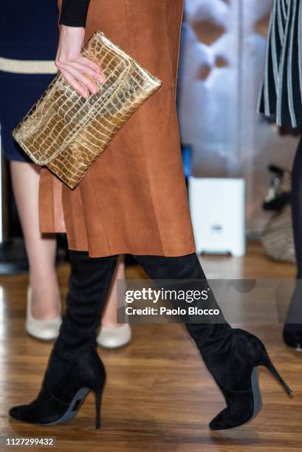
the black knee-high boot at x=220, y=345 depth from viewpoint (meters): 2.26
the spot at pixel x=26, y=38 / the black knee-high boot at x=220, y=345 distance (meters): 0.92
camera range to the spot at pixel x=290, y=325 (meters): 2.88
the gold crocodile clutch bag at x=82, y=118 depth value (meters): 2.18
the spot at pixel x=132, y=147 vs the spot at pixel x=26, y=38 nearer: spot at pixel x=132, y=147
